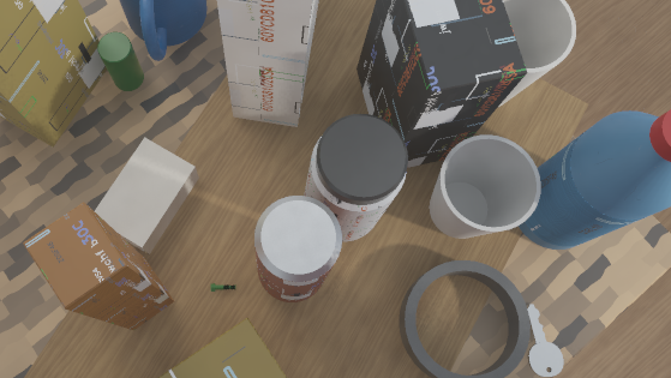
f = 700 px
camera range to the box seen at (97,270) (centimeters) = 35
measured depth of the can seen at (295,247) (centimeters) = 41
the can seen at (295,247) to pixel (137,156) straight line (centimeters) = 18
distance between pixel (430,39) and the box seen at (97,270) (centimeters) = 23
